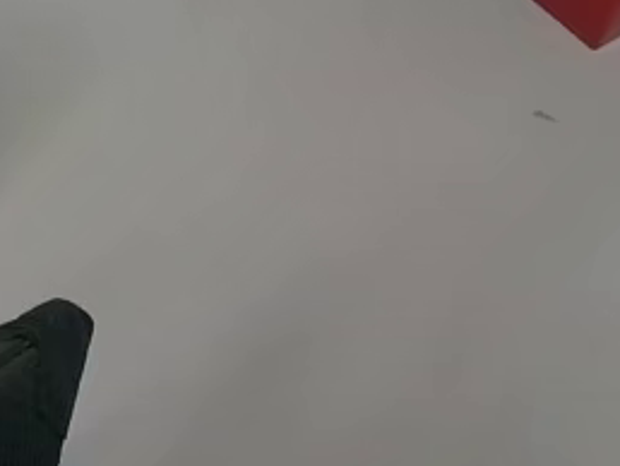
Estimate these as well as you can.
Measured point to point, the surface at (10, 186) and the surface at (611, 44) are 183 mm apart.
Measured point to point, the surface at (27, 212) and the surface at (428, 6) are 137 mm apart.
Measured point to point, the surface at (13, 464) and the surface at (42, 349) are 13 mm apart.
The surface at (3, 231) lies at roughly 222 mm from the camera.
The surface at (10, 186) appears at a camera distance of 230 mm.
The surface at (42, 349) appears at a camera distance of 90 mm.
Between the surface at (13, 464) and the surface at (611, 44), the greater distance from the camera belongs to the surface at (611, 44).
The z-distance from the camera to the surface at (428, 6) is 290 mm.
